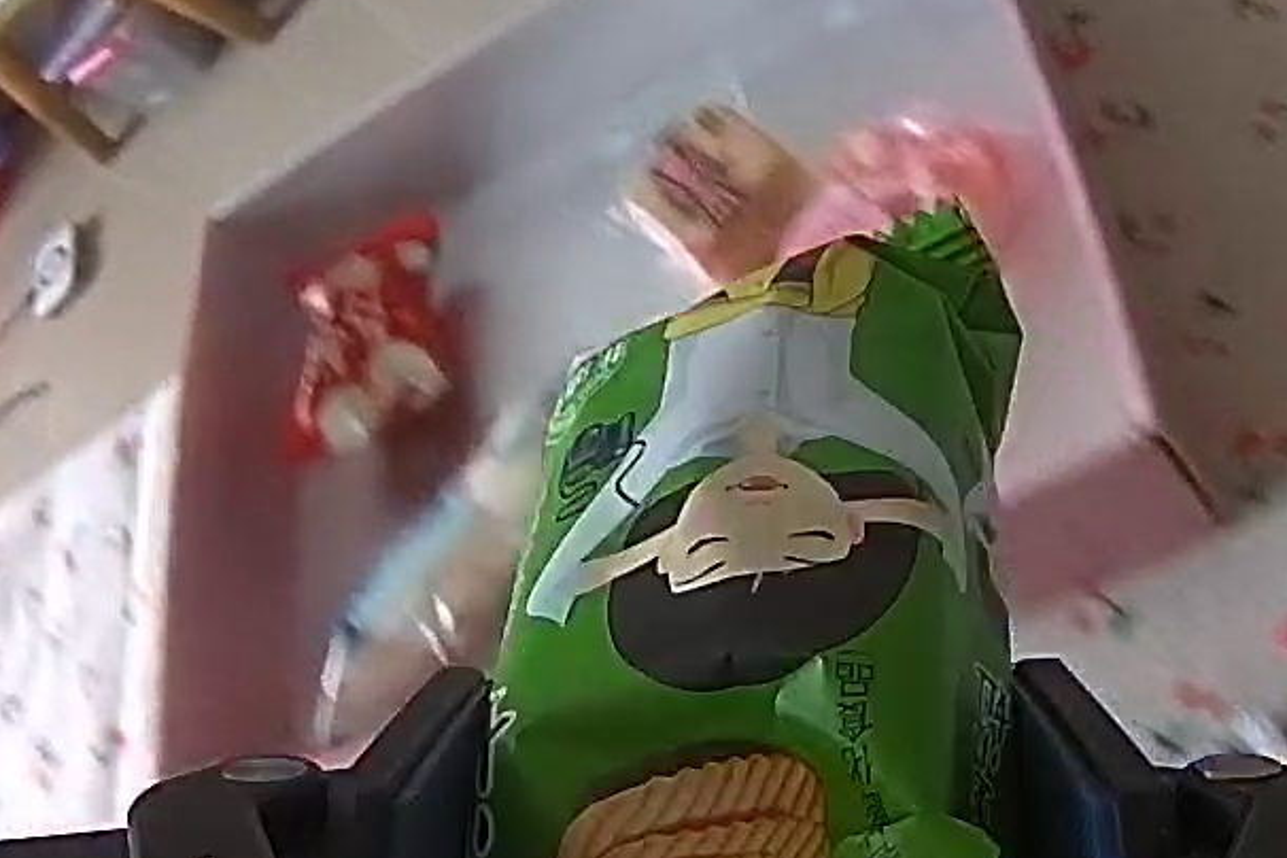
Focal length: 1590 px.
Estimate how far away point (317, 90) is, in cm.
125.6
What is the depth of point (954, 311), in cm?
15.1
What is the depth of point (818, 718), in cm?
10.6
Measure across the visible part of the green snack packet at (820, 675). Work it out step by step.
Real span ≈ 3.9 cm
Opposite edges: (492, 701), (1006, 661)
Apparent span = √((1006 − 492)² + (701 − 661)²) = 516 px
